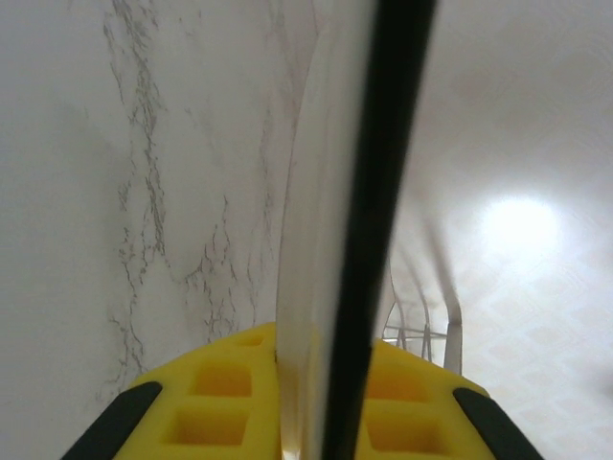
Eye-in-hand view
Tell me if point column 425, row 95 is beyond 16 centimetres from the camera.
yes
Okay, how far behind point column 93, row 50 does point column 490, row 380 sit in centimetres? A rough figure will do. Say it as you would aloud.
thirty centimetres
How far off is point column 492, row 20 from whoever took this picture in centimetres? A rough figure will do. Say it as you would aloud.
twenty-seven centimetres
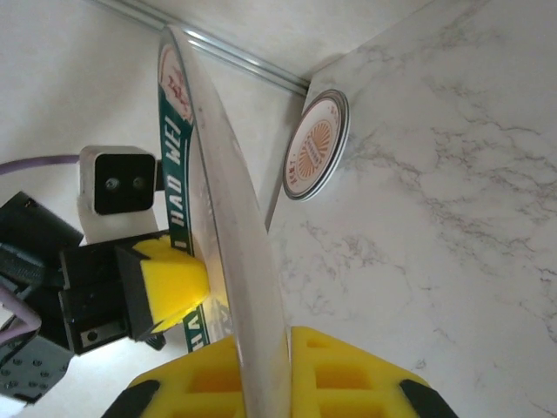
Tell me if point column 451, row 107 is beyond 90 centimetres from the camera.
no
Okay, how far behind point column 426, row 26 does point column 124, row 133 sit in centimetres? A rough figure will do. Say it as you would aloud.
twenty-five centimetres
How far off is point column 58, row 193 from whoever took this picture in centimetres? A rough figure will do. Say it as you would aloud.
sixty-five centimetres
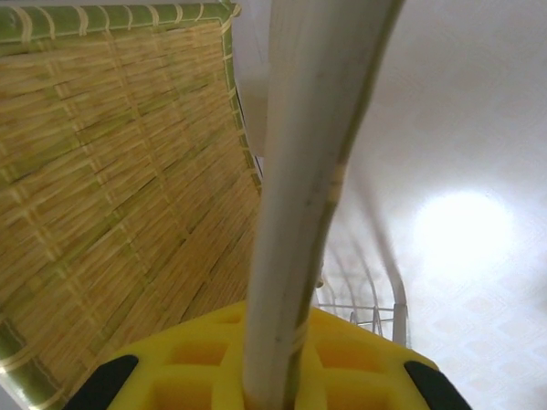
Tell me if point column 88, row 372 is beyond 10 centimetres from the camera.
yes
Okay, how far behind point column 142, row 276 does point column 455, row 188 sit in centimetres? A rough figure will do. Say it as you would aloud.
twenty-one centimetres
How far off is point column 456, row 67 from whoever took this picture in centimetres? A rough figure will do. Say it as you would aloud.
thirty-three centimetres
